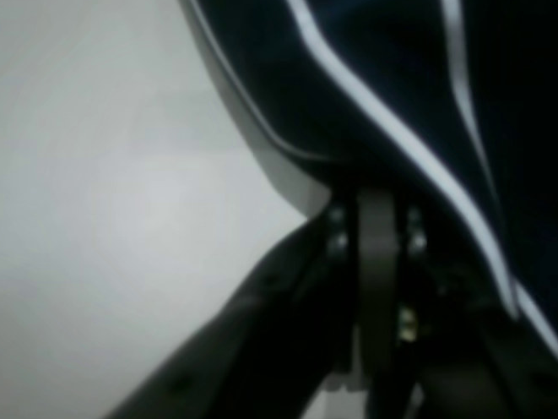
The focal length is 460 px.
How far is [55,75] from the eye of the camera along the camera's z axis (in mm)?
158

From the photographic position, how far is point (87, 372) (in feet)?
0.478

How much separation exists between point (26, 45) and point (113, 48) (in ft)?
0.083

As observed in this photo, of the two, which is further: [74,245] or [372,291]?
[74,245]

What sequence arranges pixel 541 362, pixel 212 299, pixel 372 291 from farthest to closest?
pixel 212 299
pixel 372 291
pixel 541 362

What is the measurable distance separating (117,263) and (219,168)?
4.2 centimetres

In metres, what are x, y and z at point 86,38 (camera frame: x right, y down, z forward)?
(-0.057, -0.052, 0.158)

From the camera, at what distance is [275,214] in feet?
0.470

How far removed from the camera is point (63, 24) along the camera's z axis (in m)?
0.159

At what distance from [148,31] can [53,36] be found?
0.028 metres

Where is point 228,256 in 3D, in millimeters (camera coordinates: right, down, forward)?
(-14, 14, 145)

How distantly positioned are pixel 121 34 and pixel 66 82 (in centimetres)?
2.2

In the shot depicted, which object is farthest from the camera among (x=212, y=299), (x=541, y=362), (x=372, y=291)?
(x=212, y=299)

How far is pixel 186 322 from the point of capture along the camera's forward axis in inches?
5.67

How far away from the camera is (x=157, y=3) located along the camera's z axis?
157 millimetres

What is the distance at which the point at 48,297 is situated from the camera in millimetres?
151

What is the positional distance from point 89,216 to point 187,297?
0.039 m

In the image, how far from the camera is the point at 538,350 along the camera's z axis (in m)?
0.062

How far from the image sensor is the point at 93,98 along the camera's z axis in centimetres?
15.7

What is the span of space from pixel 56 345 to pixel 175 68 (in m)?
0.090

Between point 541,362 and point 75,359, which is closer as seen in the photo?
point 541,362

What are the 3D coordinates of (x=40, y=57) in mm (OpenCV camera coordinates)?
(-70, -46, 159)

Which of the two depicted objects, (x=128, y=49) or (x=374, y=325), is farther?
(x=128, y=49)
